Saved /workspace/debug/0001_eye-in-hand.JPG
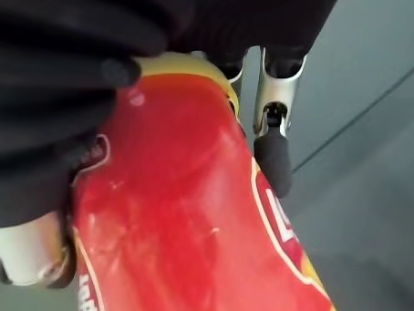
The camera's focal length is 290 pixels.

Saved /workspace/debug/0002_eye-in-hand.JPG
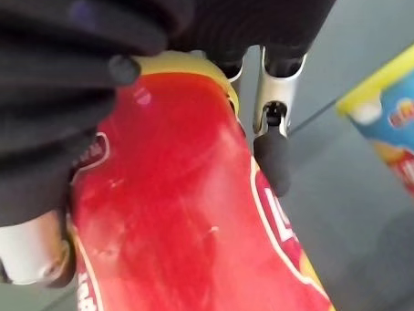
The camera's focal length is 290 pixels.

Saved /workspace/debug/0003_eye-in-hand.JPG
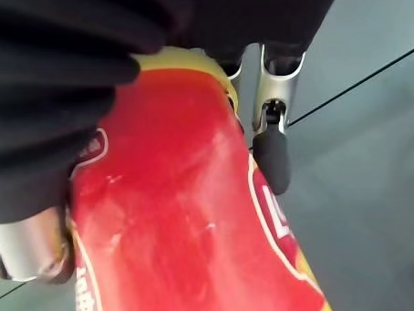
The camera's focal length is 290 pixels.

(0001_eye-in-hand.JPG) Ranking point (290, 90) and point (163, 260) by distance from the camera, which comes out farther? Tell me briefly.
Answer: Probably point (290, 90).
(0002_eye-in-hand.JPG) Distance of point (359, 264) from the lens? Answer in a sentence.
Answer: Point (359, 264) sits about 32cm away.
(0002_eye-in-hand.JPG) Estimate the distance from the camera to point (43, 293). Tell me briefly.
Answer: Somewhere near 36cm.
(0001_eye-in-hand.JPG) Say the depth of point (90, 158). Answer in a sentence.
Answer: Its depth is about 8cm.
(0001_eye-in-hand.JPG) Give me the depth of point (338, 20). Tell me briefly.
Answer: Estimated at 31cm.
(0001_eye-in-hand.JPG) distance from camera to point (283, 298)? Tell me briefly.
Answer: Roughly 8cm from the viewpoint.
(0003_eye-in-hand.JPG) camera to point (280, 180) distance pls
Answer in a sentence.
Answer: The camera is 13cm from point (280, 180).
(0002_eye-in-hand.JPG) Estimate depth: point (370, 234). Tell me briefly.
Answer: 33cm or so.
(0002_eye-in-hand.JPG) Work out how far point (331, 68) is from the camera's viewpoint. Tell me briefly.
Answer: Roughly 34cm.
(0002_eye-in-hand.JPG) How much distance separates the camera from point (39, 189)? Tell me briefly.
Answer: About 7cm from the camera.
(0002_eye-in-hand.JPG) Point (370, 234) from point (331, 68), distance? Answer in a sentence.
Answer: My estimate is 19cm.
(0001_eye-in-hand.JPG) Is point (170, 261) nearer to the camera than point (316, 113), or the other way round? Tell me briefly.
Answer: Should be point (170, 261).
